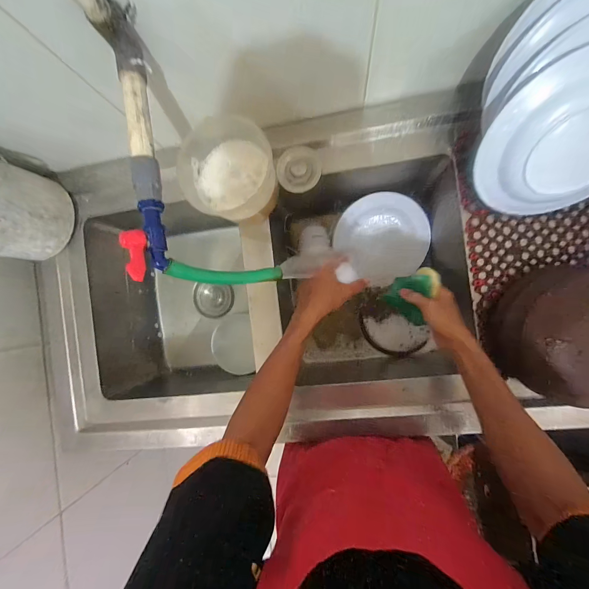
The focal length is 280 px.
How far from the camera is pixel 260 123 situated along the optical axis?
470 millimetres

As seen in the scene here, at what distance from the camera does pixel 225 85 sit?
0.417 meters

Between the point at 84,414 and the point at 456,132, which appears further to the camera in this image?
the point at 84,414

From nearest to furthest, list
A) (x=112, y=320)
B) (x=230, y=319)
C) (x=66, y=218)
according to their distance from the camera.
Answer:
(x=66, y=218) → (x=112, y=320) → (x=230, y=319)

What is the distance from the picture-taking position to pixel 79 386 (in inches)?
23.90

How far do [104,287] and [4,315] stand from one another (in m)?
0.258

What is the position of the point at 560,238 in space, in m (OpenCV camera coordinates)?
(0.453, -0.095, 0.479)

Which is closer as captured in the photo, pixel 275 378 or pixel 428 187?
pixel 275 378

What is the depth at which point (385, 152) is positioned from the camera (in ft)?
1.734

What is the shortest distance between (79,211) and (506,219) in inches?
33.37

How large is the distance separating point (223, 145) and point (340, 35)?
0.233 m

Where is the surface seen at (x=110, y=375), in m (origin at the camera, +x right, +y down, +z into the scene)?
(-0.419, 0.185, 0.641)

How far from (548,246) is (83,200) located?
2.988 feet

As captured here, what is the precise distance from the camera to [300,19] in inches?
15.04

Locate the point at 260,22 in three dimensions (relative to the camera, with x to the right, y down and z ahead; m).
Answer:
(-0.045, -0.360, 0.373)

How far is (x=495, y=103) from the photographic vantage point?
396 millimetres

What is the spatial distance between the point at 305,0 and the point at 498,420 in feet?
1.996

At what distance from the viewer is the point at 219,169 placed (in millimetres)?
490

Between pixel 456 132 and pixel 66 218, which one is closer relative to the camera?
pixel 456 132

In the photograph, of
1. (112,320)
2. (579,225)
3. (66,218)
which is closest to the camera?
(579,225)

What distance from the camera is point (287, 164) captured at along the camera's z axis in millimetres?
531

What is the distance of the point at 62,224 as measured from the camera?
58.0 centimetres

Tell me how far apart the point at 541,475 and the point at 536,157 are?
0.402 metres
